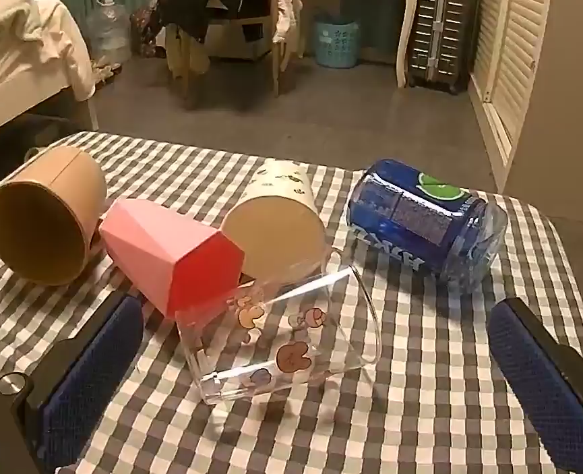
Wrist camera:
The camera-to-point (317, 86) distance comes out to 2.1 meters.
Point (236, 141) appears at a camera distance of 1.6 meters.
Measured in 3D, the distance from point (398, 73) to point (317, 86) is 0.5 meters.
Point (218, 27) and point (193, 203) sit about 2.2 meters from each other.
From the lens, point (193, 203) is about 0.4 meters away.
